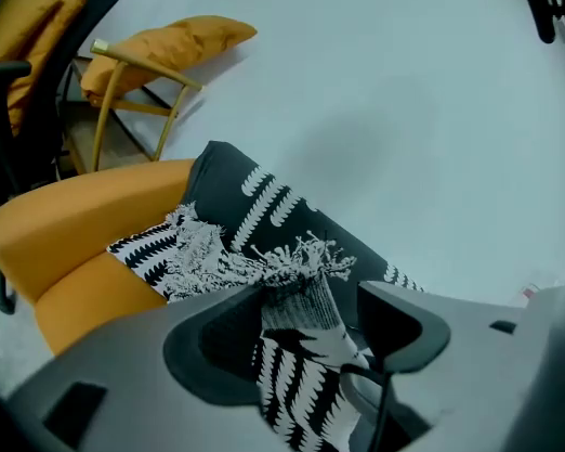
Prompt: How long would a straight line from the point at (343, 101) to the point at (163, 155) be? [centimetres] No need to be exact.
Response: 77 cm

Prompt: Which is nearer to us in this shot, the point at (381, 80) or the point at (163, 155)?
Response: the point at (381, 80)

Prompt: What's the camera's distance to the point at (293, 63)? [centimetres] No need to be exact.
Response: 36 cm

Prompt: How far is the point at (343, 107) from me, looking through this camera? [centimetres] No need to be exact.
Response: 38 cm

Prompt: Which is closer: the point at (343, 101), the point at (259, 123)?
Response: the point at (343, 101)

